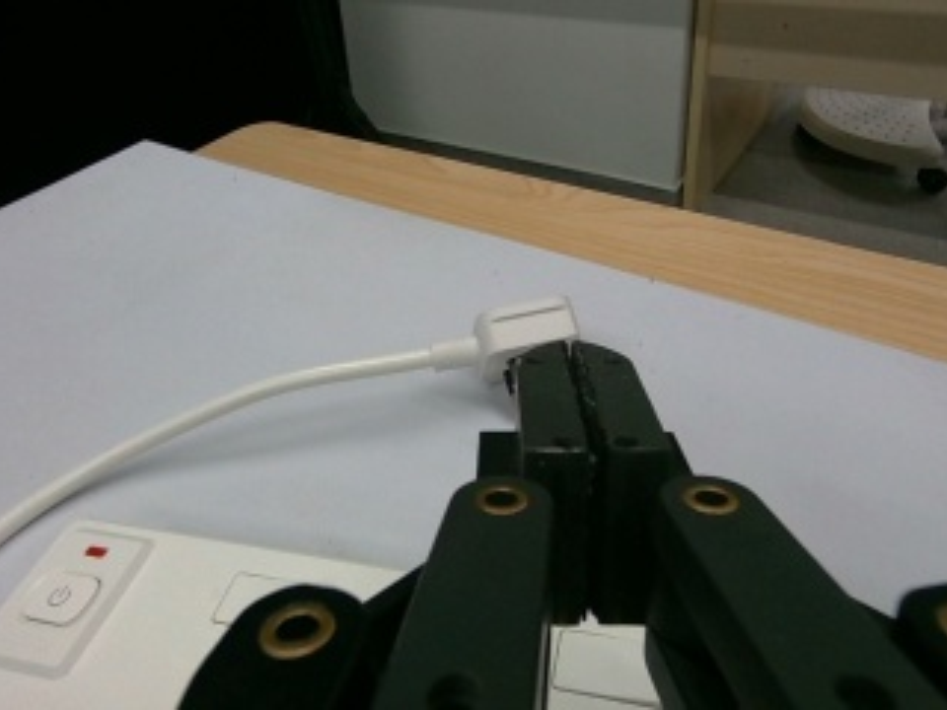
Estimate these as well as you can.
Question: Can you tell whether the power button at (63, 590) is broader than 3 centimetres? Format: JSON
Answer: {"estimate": false}

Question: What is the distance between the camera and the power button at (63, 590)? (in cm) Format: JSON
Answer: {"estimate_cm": 17}

